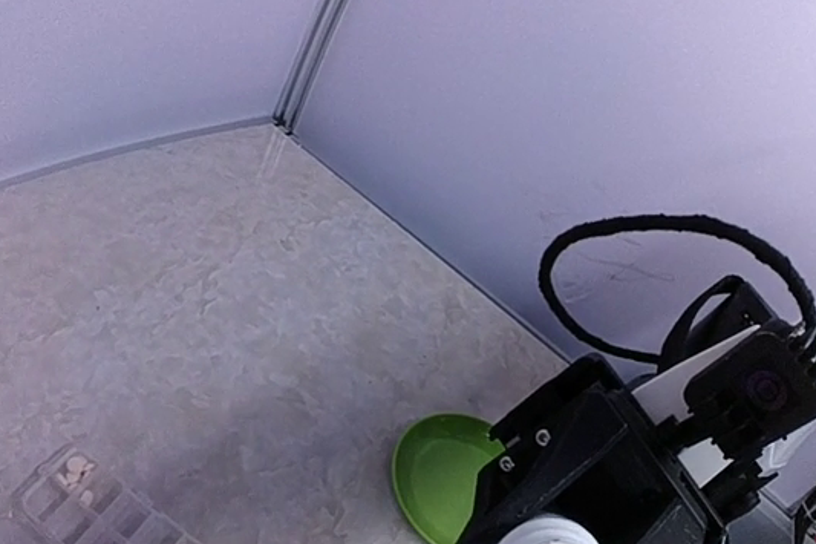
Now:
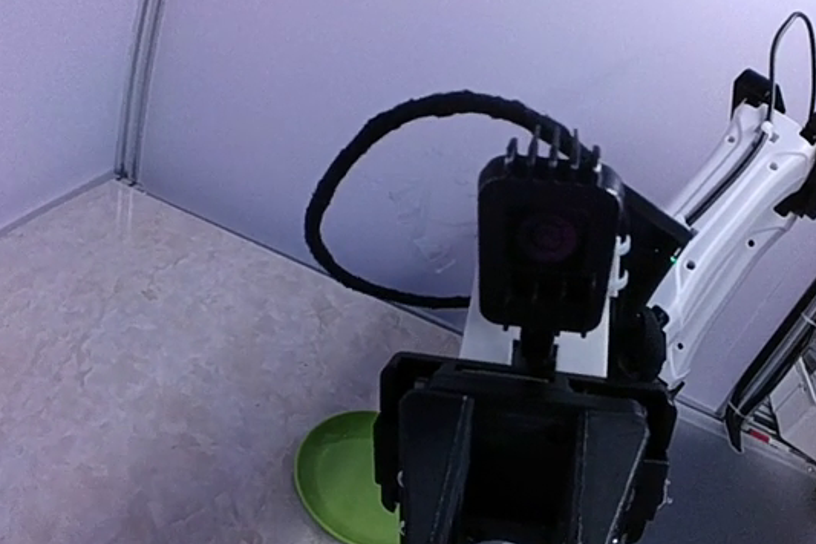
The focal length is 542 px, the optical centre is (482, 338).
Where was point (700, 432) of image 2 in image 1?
[769, 524]
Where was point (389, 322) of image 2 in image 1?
[511, 337]
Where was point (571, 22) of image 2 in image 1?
[756, 96]
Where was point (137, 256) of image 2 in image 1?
[281, 204]
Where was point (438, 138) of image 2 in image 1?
[603, 174]
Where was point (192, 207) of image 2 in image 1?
[341, 172]
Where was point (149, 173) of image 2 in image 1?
[307, 128]
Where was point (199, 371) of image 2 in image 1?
[321, 333]
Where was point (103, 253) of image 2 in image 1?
[249, 192]
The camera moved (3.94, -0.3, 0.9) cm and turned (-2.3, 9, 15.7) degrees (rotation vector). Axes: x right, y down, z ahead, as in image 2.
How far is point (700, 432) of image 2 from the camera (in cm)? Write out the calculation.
In image 1: (769, 524)
Lens distortion: too large to triangulate
Estimated depth ≈ 71.7 cm
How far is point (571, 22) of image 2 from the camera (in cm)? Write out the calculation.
In image 1: (756, 96)
Lens distortion: too large to triangulate
Estimated depth ≈ 54.1 cm
